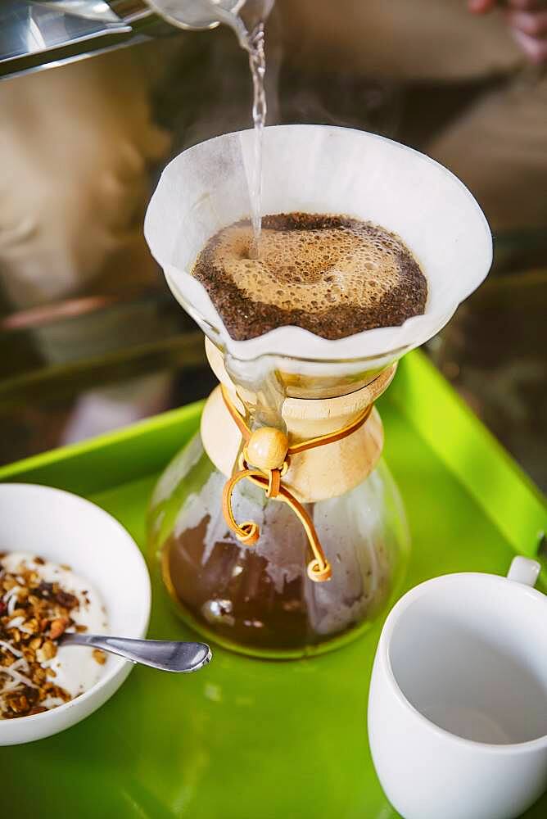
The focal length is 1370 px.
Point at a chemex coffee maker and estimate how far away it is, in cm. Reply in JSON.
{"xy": [296, 395], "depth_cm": 58.7}
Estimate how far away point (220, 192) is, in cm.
62.4
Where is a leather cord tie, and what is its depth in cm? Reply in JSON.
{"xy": [271, 474], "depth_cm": 60.2}
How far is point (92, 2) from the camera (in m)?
0.623
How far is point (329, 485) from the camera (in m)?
0.626
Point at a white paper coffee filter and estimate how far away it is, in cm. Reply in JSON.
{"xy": [321, 189], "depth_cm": 63.4}
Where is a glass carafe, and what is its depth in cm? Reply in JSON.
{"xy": [282, 552], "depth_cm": 64.9}
